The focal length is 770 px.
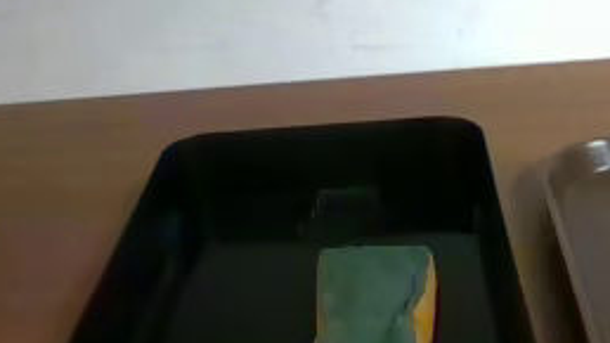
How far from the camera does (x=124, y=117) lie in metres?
0.61

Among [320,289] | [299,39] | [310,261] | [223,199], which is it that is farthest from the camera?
[299,39]

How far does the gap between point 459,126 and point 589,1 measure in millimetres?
210

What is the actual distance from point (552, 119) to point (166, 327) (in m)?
0.30

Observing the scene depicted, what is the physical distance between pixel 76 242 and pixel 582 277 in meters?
0.29

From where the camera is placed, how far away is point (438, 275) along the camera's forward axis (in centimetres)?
38.9

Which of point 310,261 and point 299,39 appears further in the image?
point 299,39

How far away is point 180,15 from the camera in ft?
2.00

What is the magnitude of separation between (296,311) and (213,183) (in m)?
0.12

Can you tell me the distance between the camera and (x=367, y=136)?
1.488 ft

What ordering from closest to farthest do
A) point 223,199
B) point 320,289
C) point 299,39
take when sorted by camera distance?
point 320,289, point 223,199, point 299,39

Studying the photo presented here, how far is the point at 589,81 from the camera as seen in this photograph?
1.852ft

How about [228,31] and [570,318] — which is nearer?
[570,318]

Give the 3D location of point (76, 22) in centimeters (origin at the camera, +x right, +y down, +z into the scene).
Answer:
(-18.5, -12.1, 62.3)

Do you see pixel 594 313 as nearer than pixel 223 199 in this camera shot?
Yes

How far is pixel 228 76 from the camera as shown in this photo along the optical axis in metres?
0.63

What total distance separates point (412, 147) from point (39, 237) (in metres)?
0.23

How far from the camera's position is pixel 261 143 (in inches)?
18.09

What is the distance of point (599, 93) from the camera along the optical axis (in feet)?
1.78

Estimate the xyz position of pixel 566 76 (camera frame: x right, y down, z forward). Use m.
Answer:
(0.193, -0.070, 0.573)

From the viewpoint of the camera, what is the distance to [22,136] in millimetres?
606

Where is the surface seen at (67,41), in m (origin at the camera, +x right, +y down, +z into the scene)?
(-0.196, -0.107, 0.632)

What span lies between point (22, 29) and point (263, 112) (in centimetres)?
21.8
